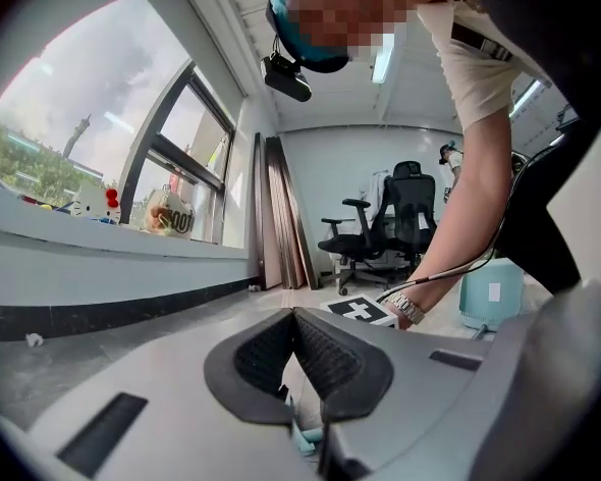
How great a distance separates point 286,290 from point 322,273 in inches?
36.76

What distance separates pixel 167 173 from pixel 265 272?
1.219 m

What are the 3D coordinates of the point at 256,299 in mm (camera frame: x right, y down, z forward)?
(-336, 453, 1113)

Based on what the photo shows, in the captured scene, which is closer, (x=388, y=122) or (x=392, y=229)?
(x=392, y=229)

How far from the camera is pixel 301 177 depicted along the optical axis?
265.3cm

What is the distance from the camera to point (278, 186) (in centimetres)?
164.9

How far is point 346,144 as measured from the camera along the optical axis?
258.9cm

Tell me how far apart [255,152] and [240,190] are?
1.803 ft

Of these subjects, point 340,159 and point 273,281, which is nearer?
point 273,281

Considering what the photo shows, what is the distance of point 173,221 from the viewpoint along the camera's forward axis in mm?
670

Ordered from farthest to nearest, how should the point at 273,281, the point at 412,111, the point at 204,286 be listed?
the point at 412,111, the point at 273,281, the point at 204,286

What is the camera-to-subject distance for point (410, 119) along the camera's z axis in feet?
7.629

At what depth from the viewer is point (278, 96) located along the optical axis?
2094mm

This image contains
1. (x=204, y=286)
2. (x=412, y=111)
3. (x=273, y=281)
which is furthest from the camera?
(x=412, y=111)

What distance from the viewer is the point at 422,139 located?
7.710 feet

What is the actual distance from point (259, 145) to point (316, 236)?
1.591 metres

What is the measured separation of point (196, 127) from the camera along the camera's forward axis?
108.7 centimetres

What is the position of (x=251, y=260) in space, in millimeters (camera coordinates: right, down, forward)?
(-526, 215, 1584)

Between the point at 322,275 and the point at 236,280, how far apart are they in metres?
1.313

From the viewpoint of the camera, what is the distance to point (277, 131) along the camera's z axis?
2.738m

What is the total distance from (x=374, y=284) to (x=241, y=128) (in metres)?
2.436

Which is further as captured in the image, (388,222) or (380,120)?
(380,120)

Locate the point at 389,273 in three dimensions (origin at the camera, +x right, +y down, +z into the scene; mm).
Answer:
(1056, 398, 1677)
